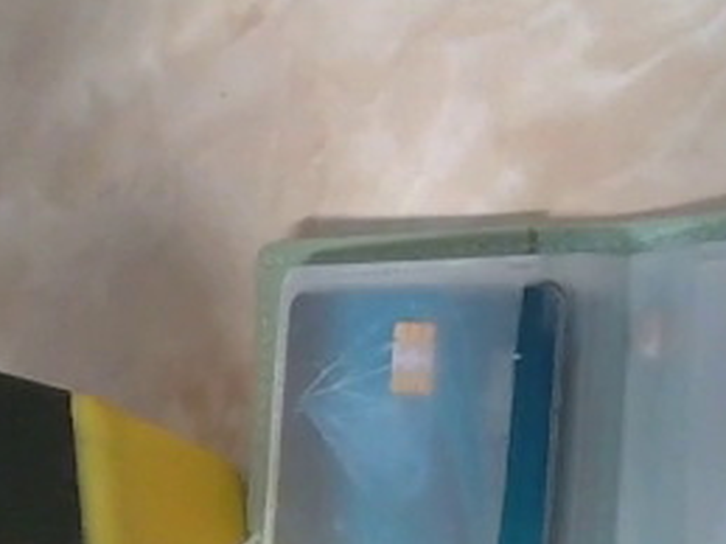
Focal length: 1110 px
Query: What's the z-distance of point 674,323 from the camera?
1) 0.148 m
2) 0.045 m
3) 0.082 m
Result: 1
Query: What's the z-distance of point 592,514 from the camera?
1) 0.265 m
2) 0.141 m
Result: 2
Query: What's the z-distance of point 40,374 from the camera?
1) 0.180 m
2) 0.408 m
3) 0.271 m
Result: 3
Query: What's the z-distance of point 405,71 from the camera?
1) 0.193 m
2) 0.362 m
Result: 1
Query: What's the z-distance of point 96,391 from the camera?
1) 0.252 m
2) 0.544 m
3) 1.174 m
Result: 1
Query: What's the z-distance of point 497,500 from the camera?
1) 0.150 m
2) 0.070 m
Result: 1
